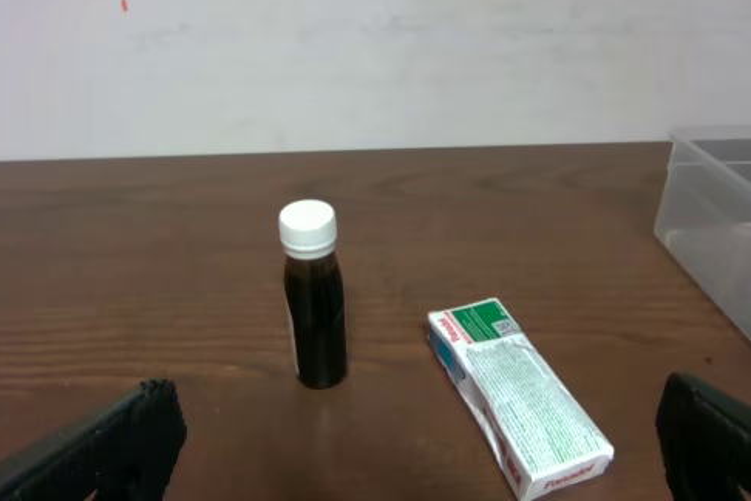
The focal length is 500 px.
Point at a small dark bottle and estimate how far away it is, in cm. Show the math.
Location: (306, 220)
Edges: (287, 297), (342, 290)
Apparent size = √((342 - 287)² + (297 - 290)²) = 55 px
Actual size ≈ 3.0 cm
Depth = focal length × actual size / apparent size = 500 × 3.0 / 55 = 27.3 cm
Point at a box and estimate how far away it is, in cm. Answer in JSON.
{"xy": [553, 452], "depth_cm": 24.0}
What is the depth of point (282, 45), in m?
0.543
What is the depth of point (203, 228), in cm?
46.2
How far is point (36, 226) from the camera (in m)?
0.461
